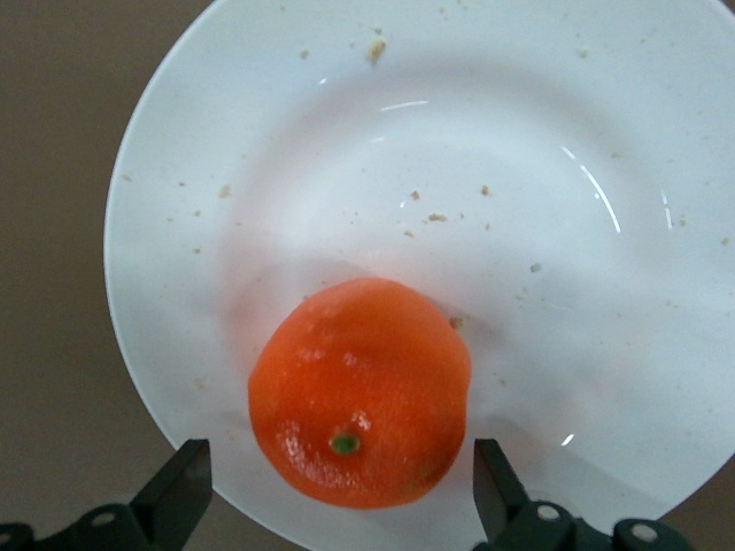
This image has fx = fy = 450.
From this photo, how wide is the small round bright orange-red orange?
Just about 6.9 centimetres.

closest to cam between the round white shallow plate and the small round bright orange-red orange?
That's the small round bright orange-red orange.

